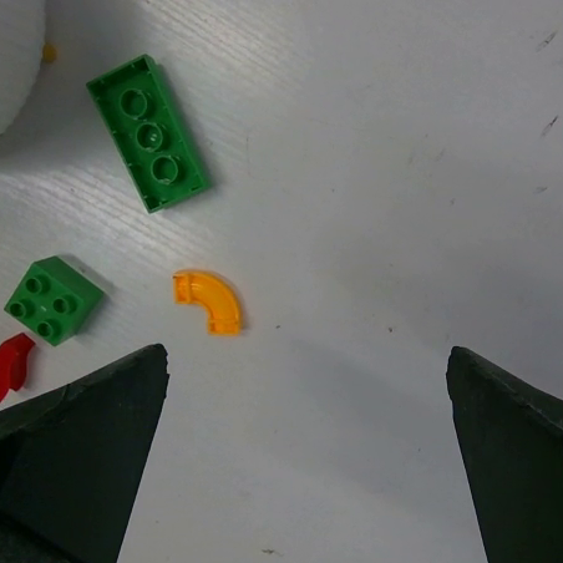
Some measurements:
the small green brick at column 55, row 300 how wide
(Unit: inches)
approximately 1.4 inches
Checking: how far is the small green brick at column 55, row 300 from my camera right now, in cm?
approximately 23.9 centimetres
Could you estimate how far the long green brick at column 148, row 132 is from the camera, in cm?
approximately 23.0 centimetres
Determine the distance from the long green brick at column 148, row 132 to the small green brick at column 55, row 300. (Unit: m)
approximately 0.094 metres
